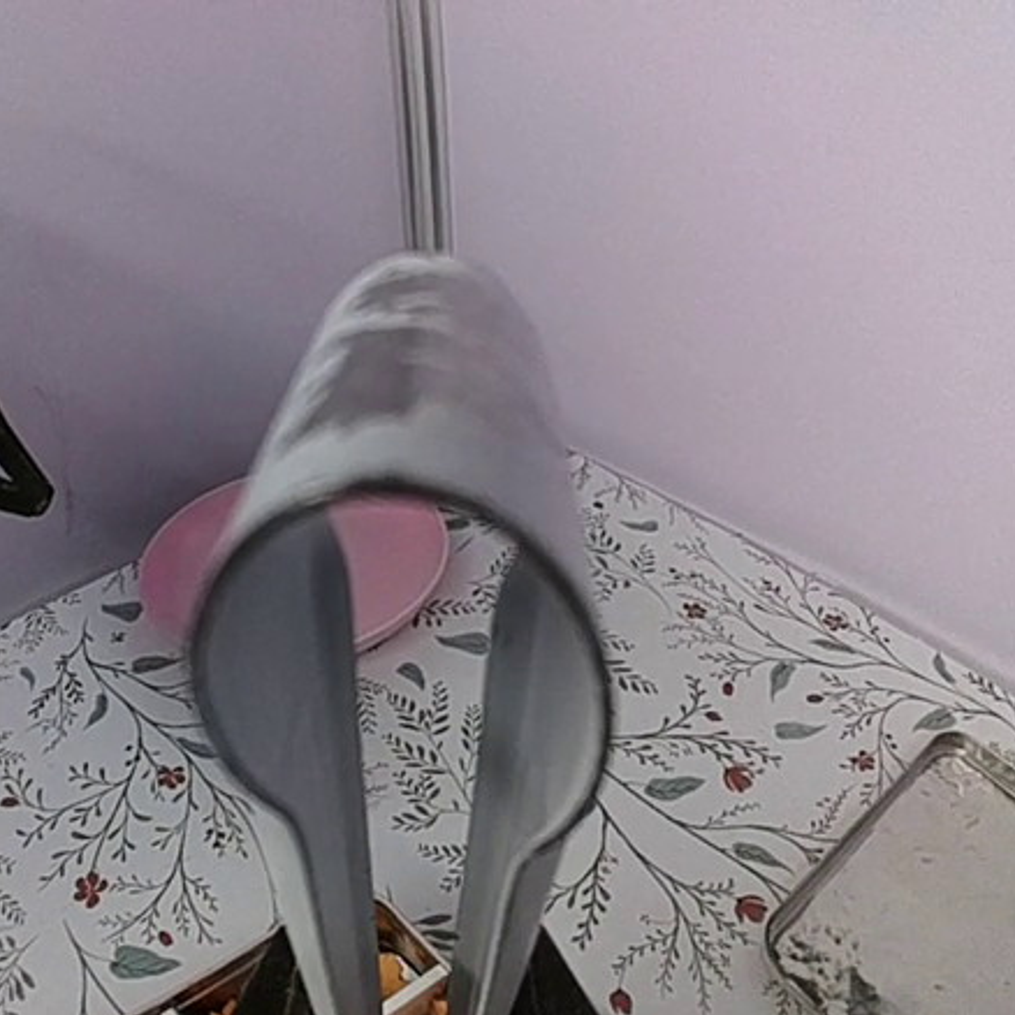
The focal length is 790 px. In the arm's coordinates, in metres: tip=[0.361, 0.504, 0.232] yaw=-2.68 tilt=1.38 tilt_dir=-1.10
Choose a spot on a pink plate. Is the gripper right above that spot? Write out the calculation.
Pink plate: pixel (395, 543)
Going straight down, the gripper lands: below the image
Gap right in the image ≈ -0.018 m
Gap up in the image ≈ 0.382 m
Image right, in the arm's axes = (cos(yaw), sin(yaw)) = (cos(-2.68), sin(-2.68)) = (-0.895, -0.445)
Image up, in the arm's axes = (-sin(yaw), cos(yaw)) = (0.445, -0.895)
Move = gap right × image right + gap up × image up = -0.018 × (-0.895, -0.445) + 0.382 × (0.445, -0.895) = (0.186, -0.334) m
Goal = tip + move = (0.361, 0.504) + (0.186, -0.334) = (0.547, 0.170) m
Distance to move = √(0.186² + (-0.334)²) = 0.382 m
Lined up (within 0.02 m)? 0.382 ≥ 0.02, so no
